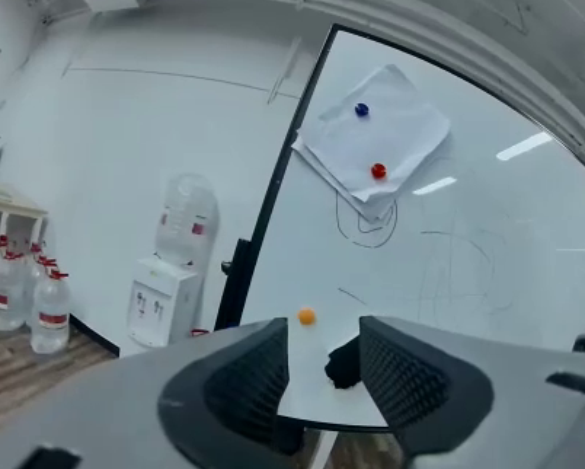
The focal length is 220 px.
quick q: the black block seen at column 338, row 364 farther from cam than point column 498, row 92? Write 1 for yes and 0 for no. 0
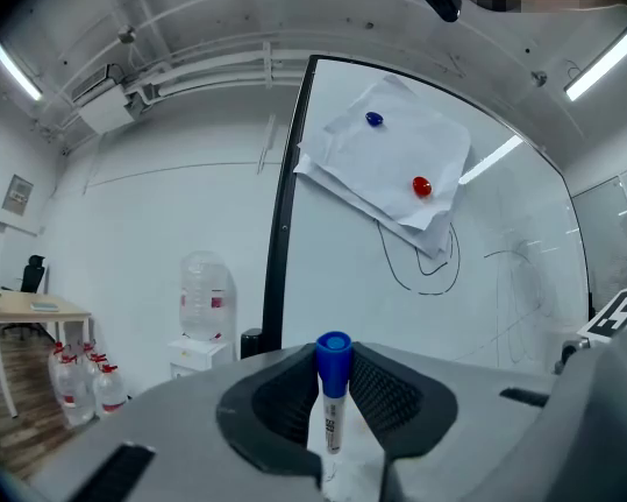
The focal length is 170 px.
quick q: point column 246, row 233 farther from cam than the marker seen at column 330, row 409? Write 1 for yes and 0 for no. 1
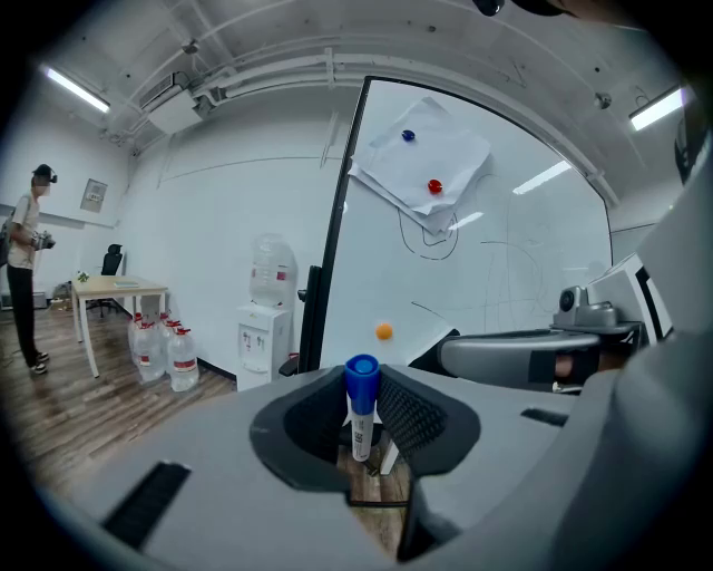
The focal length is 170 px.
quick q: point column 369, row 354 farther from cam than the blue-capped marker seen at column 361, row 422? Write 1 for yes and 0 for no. 1
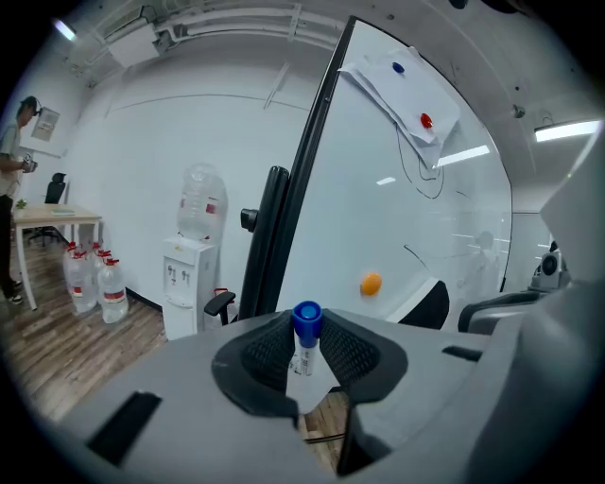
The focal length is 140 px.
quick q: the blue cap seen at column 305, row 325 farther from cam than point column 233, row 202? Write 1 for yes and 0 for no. 0
